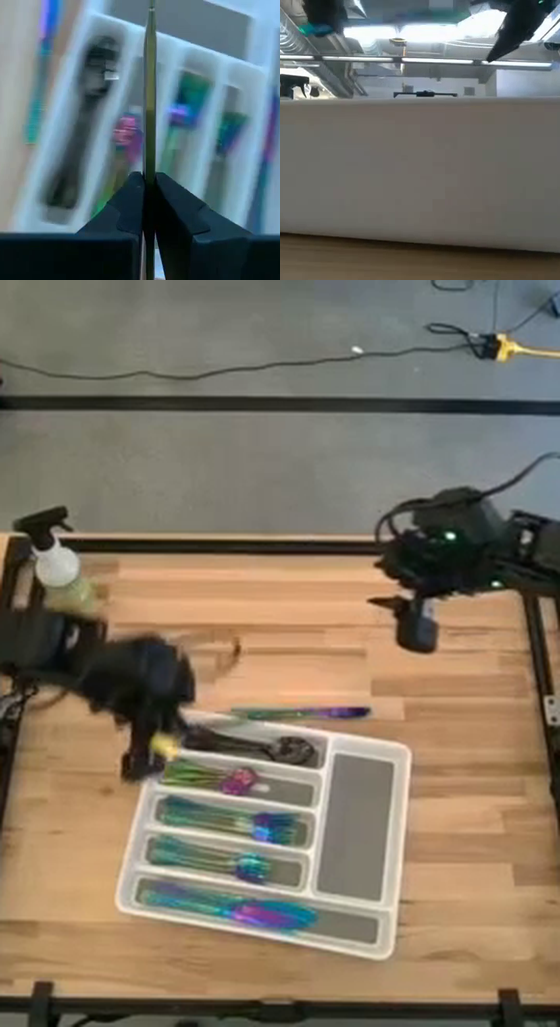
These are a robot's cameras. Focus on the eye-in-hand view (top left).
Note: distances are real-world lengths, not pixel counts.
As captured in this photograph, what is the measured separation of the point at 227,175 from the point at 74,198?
19.3 cm

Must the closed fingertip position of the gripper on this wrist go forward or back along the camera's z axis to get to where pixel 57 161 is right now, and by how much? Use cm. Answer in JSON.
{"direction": "forward", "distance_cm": 17.7}

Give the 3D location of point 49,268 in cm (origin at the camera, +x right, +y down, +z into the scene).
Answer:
(-1.3, 1.8, 3.5)

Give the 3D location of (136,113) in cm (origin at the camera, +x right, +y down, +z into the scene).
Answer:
(-0.5, -3.2, 31.7)

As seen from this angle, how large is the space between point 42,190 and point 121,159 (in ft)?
0.321

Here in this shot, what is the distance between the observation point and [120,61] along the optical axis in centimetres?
32.3

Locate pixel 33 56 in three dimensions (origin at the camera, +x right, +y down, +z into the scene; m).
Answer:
(-0.135, -0.106, 0.307)

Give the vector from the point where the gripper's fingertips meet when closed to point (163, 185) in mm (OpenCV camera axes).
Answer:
(8, -4, -20)

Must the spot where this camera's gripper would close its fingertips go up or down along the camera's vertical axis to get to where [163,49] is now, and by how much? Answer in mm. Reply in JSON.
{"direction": "up", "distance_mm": 139}

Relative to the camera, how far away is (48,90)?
0.305m

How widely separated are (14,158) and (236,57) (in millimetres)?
333

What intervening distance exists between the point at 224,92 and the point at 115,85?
0.150 meters

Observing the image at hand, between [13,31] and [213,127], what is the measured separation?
28.4 centimetres

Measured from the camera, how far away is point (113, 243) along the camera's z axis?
0.114 feet

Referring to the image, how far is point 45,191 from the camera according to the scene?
0.907 feet

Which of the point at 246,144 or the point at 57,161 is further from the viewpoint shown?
the point at 246,144

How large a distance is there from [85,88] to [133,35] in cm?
9.7

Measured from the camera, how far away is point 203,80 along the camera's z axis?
34.5 centimetres

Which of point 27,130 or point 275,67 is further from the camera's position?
point 275,67

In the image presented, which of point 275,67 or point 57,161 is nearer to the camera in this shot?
point 57,161

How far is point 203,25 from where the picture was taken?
374 mm

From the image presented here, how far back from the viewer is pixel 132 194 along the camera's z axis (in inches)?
3.21

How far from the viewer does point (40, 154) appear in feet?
0.921

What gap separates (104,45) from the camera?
0.321m

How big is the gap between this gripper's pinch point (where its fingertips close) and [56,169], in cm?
20.0
